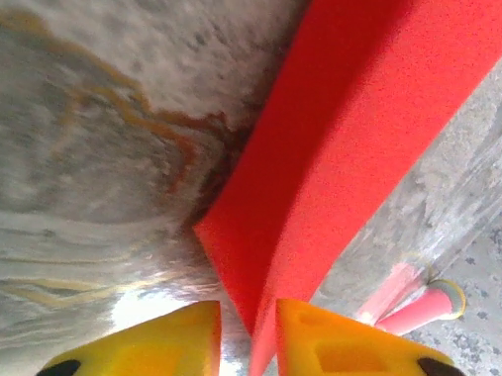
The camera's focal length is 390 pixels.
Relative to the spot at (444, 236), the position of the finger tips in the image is lower.
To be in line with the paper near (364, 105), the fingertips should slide 0.029 meters to the right.
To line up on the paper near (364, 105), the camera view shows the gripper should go up.
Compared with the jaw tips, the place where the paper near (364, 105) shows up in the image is higher.
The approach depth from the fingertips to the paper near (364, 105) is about 0.025 meters.
